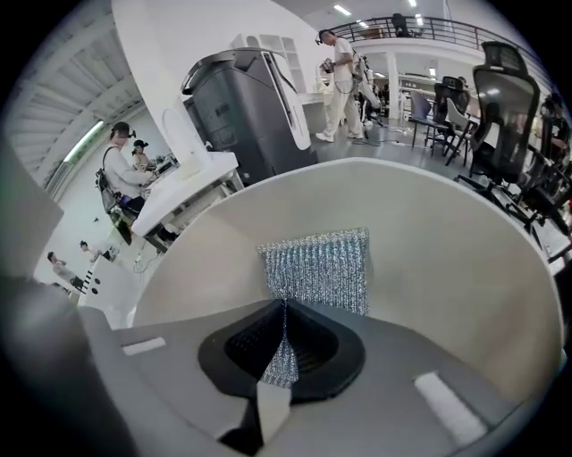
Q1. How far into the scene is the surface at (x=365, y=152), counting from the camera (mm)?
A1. 1413 millimeters

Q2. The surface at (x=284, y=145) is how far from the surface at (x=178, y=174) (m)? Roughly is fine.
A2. 0.79 meters

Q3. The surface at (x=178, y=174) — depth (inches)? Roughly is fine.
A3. 30 inches

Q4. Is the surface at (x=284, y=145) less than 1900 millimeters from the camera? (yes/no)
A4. Yes

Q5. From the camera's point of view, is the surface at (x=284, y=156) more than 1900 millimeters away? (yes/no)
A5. No

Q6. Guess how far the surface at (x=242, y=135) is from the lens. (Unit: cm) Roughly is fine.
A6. 71 centimeters

